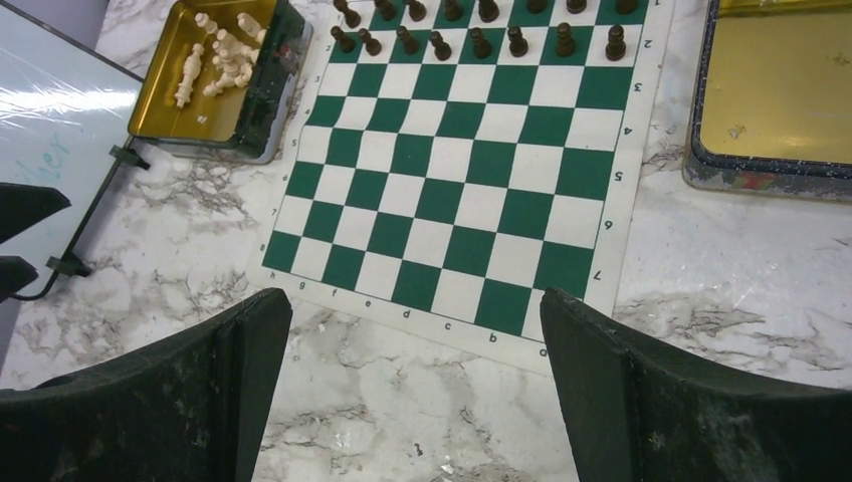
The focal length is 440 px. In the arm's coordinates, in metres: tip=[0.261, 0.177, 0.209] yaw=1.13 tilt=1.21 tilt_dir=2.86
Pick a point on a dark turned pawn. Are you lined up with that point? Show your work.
Dark turned pawn: pixel (371, 44)
Where the gripper would land if it went straight down: (526, 341)
Gap right in the picture ≈ -0.125 m
Gap up in the picture ≈ 0.291 m
Picture right, in the arm's axes = (cos(yaw), sin(yaw)) = (cos(1.13), sin(1.13)) = (0.427, 0.904)
Picture up, in the arm's axes = (-sin(yaw), cos(yaw)) = (-0.904, 0.427)
Move = gap right * picture right + gap up * picture up = -0.125 * (0.427, 0.904) + 0.291 * (-0.904, 0.427) = (-0.316, 0.011) m
Goal = tip + move = (0.261, 0.177) + (-0.316, 0.011) = (-0.055, 0.188) m
Distance to move = sqrt((-0.316)^2 + 0.011^2) = 0.316 m
Lined up (within 0.02 m)? 0.316 >= 0.02, so no
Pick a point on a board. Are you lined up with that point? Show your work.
Board: pixel (451, 205)
Where the gripper would land if it went straight down: (526, 341)
Gap right in the picture ≈ -0.052 m
Gap up in the picture ≈ 0.113 m
Picture right, in the arm's axes = (cos(yaw), sin(yaw)) = (cos(1.13), sin(1.13)) = (0.427, 0.904)
Picture up, in the arm's axes = (-sin(yaw), cos(yaw)) = (-0.904, 0.427)
Move = gap right * picture right + gap up * picture up = -0.052 * (0.427, 0.904) + 0.113 * (-0.904, 0.427) = (-0.124, 0.001) m
Goal = tip + move = (0.261, 0.177) + (-0.124, 0.001) = (0.137, 0.178) m
Distance to move = sqrt((-0.124)^2 + 0.001^2) = 0.124 m
Lined up (within 0.02 m)? 0.124 >= 0.02, so no
